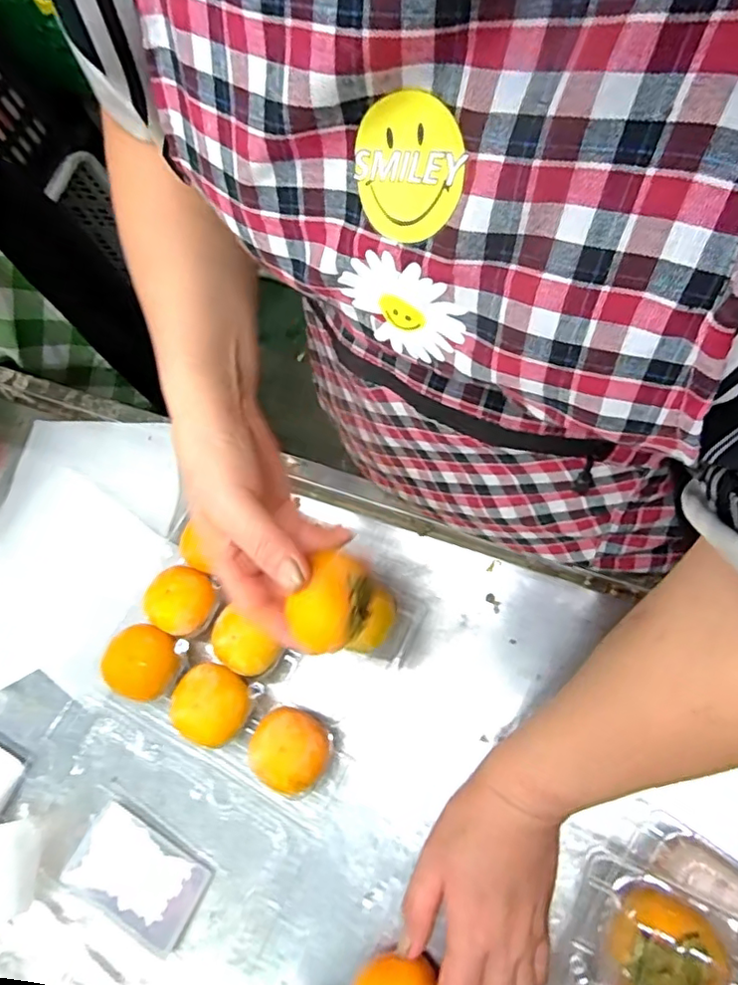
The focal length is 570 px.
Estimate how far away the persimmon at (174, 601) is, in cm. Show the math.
Edges: (142, 600), (216, 600)
Actual size: about 5.9 cm
Apparent size = 216 - 142 = 74 px
Distance = focal length * actual size / apparent size = 570 * 5.9 / 74 = 45.4 cm
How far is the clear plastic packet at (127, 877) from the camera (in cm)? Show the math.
Edges: (83, 836), (193, 915)
Actual size: about 9.9 cm
Apparent size = sqrt((193 - 83)^2 + (915 - 836)^2) = 135 px
Distance = focal length * actual size / apparent size = 570 * 9.9 / 135 = 41.8 cm
